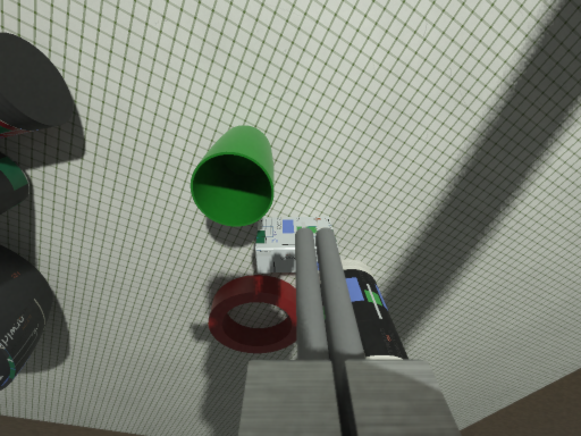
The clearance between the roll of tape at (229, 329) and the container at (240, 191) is 4.4 inches.
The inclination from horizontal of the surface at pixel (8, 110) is 27°.
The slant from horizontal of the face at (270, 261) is 0°.
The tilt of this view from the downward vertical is 32°.
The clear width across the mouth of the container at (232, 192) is 1.7 inches.
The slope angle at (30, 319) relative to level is 80°.
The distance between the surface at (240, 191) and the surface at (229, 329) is 7.3 inches.
